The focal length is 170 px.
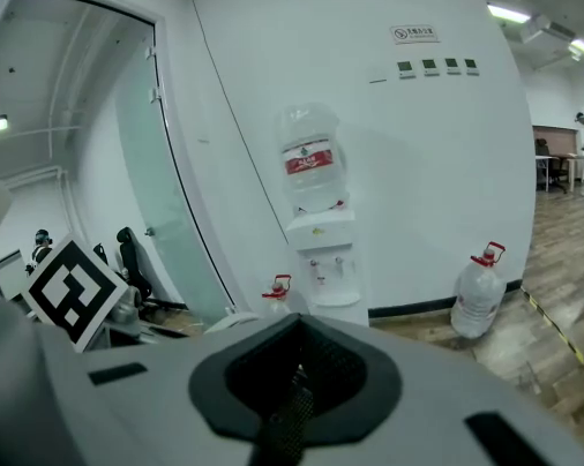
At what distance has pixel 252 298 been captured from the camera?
111.7 cm

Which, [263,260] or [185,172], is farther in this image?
[263,260]

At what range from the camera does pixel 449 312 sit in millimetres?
808

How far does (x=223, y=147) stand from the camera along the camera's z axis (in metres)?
0.921

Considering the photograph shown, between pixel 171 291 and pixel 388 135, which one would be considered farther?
pixel 171 291

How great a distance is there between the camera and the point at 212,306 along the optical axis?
1126 mm

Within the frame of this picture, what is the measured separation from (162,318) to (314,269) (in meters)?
2.086

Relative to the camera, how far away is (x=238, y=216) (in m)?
1.057

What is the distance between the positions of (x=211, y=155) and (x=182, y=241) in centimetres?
53.8

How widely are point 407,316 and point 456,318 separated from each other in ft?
1.011

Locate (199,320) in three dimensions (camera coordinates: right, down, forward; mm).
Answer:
(-895, 823, 1483)

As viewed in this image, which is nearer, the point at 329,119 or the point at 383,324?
the point at 329,119

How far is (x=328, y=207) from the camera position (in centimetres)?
69.9

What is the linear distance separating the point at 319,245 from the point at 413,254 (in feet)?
1.890

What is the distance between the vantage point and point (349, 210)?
0.687 metres

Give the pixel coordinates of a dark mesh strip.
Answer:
(281,435)

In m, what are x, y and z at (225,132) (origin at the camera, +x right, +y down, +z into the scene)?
(-0.383, -0.566, 0.884)

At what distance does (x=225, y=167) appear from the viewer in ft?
3.162
